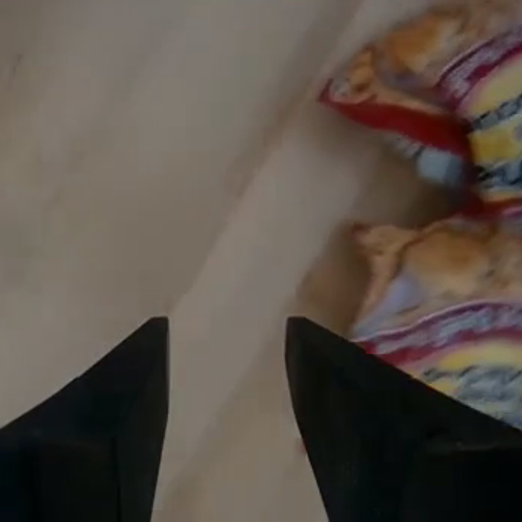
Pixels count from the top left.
Question: by how far is the red Maruchan packet at (504,86) above or below the gripper axis in the wrist cam image
Measure in cm.
Answer: Up by 5.4 cm.

Question: What is the distance that the fingertips are from the red-and-yellow noodle packet at (483,318) in cm?
Answer: Approximately 14.8 cm.

Question: How far does the TCP still need to travel forward to reach the level of the red Maruchan packet at (504,86) in cm?
Answer: Approximately 9.2 cm.

